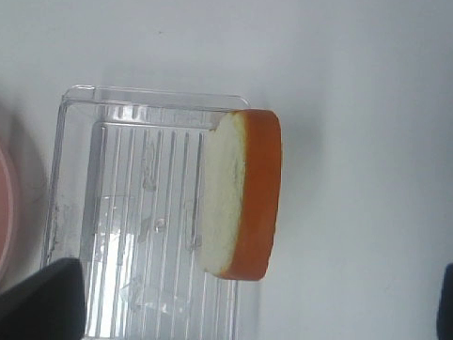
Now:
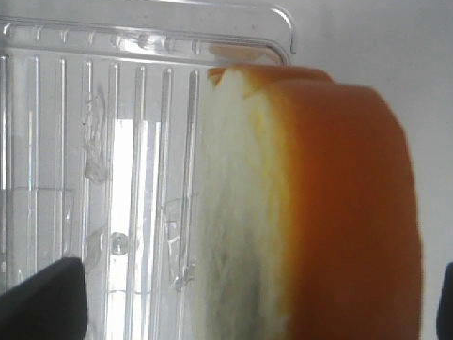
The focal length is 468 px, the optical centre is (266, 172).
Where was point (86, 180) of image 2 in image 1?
[143, 190]
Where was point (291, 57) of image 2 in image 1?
hidden
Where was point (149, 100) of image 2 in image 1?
[178, 148]
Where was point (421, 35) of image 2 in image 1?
[313, 114]
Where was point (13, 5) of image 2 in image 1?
[110, 102]
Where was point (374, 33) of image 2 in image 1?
[291, 113]
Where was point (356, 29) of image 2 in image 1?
[282, 112]
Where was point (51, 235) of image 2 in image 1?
[120, 222]
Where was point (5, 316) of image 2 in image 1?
on the gripper
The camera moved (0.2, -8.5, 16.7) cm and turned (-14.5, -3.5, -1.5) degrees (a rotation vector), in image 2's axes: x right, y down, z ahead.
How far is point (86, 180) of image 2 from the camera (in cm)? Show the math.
Match in image 1: (143, 190)
Lens distortion: small
With the camera's turn undone = (143, 190) rotated by (14.5, 3.5, 1.5) degrees = (172, 68)
Disparity in y = 68 - 180 = -112 px
Pixels from centre = 68 - 172 = -104 px
Depth = (focal length · move down - pixels from centre · move ahead) / disparity = (468 · (-8.5) - (-104) · 16.7) / (-112) = (-3978 - (-1736.8)) / (-112) = -2241.2 / (-112) = 20.0 cm
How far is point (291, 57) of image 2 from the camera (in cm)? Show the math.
Match in image 1: hidden, so can't triangulate
Depth ≈ 18.9 cm
